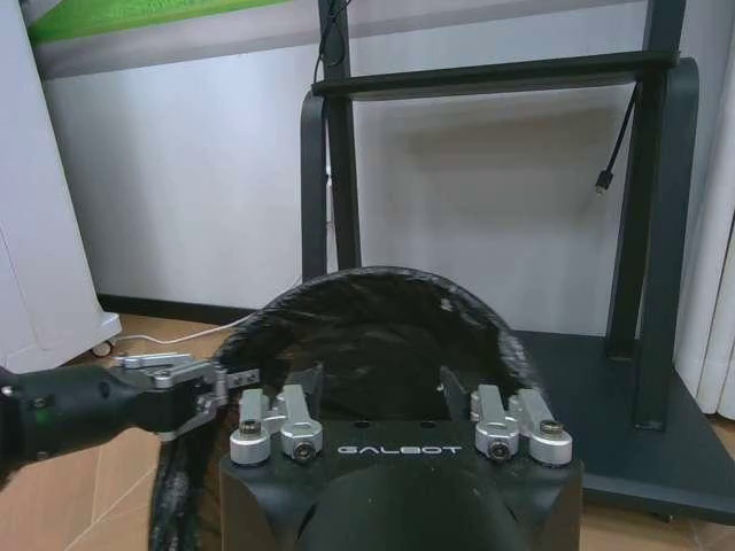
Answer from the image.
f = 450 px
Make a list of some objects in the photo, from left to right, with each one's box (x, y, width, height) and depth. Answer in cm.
1. white cabinet: [0, 1, 119, 371]; 96.9 cm
2. black trash bin: [150, 267, 392, 284]; 33.9 cm
3. black metal stand: [302, 0, 433, 523]; 62.3 cm
4. black cable: [595, 82, 46, 111]; 72.3 cm

